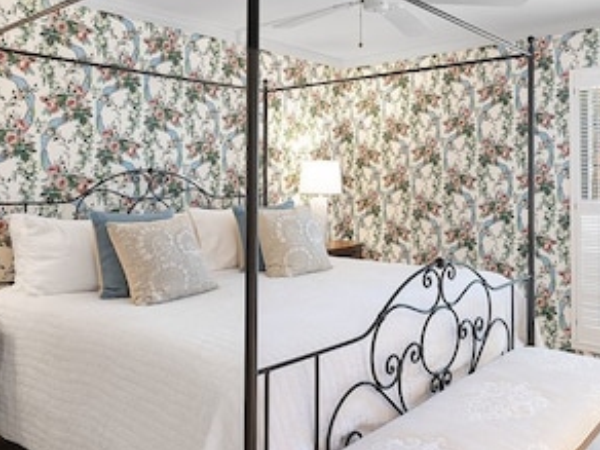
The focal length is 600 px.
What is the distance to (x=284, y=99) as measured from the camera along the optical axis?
503 cm

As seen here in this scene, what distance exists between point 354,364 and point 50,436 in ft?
4.37

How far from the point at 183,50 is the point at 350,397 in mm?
2942

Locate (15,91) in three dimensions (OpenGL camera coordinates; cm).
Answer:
(-157, 76, -348)

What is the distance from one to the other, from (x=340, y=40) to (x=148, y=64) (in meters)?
1.52

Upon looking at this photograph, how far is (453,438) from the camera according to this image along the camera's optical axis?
1.89m

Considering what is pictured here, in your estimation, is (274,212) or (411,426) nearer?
(411,426)

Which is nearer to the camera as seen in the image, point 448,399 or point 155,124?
point 448,399

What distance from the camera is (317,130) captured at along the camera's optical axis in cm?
535

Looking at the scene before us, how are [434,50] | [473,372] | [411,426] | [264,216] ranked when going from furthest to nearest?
[434,50], [264,216], [473,372], [411,426]

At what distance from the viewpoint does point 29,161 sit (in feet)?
11.7

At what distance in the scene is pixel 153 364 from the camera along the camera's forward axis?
2.17 meters

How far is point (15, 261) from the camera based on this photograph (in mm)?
3174

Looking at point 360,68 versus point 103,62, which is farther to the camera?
point 360,68

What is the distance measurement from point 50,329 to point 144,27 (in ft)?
7.21

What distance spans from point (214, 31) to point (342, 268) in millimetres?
1971

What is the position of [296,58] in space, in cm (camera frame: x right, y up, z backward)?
(-1, 144, -504)

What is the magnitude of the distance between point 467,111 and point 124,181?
2.58 m

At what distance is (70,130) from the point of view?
147 inches

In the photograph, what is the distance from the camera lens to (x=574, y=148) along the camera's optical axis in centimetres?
400

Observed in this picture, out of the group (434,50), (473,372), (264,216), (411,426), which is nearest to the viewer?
(411,426)

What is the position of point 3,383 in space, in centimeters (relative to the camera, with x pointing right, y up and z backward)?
(-133, -71, -295)

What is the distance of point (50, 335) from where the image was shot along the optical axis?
2686 mm
